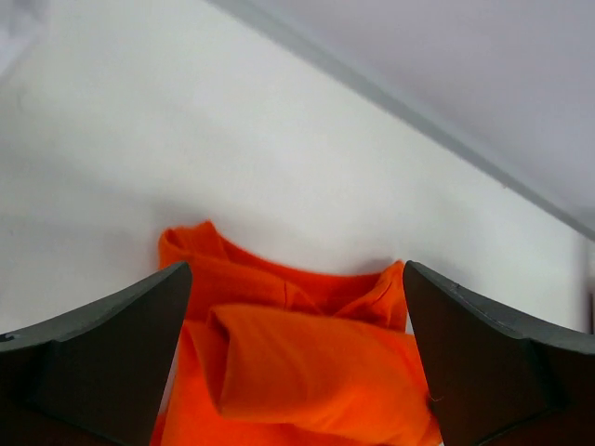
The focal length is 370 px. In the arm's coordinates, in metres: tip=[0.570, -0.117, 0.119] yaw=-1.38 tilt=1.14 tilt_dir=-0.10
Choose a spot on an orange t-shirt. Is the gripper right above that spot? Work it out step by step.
Orange t-shirt: pixel (294, 357)
Going straight down, the gripper lands at: (219, 276)
Error right in the picture ≈ 0.031 m
Error up in the picture ≈ -0.045 m
Picture right, in the arm's axes = (cos(yaw), sin(yaw)) = (cos(-1.38), sin(-1.38)) = (0.190, -0.982)
Picture up, in the arm's axes = (-sin(yaw), cos(yaw)) = (0.982, 0.190)
Move = error right × picture right + error up × picture up = 0.031 × (0.190, -0.982) + (-0.045) × (0.982, 0.190) = (-0.038, -0.039) m
Target = tip + move = (0.570, -0.117) + (-0.038, -0.039) = (0.532, -0.156) m
Distance to move = √((-0.038)² + (-0.039)²) = 0.054 m
Lined up (within 0.02 m)? 0.054 ≥ 0.02, so no
